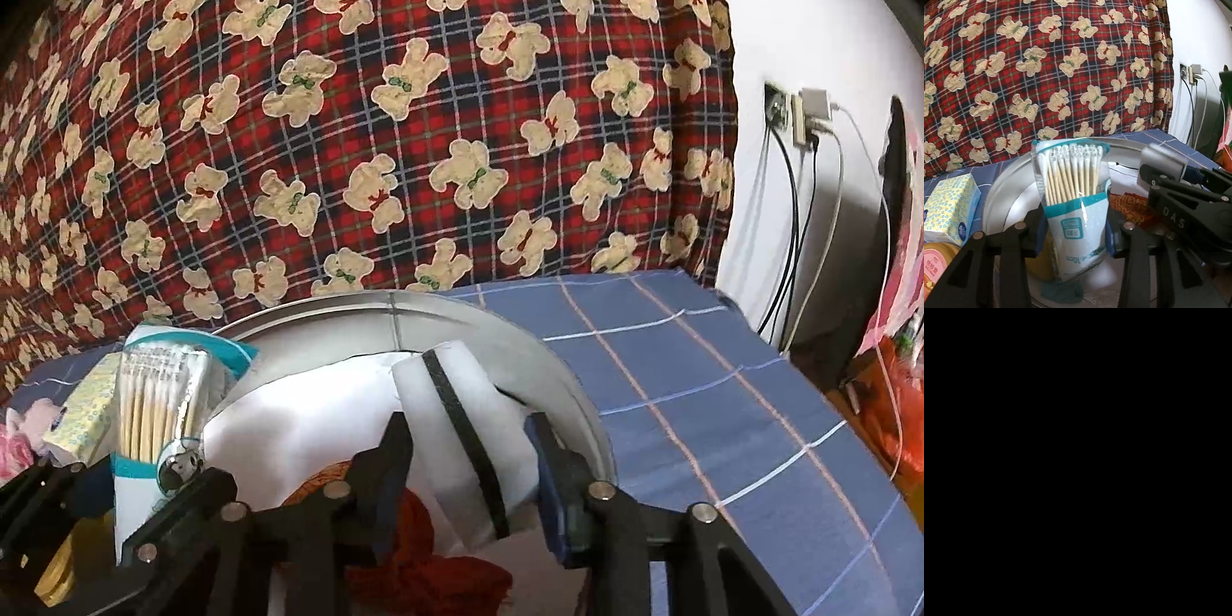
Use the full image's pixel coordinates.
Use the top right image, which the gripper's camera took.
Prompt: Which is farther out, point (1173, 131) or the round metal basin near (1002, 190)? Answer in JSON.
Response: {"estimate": "point (1173, 131)"}

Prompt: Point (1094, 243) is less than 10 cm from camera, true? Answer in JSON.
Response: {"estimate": true}

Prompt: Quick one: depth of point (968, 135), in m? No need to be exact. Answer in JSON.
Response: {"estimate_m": 0.28}

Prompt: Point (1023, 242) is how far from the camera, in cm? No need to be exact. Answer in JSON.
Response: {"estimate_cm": 7}

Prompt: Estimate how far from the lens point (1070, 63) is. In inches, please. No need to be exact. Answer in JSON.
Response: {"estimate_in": 12}

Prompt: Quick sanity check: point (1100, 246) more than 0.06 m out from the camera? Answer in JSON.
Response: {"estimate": true}

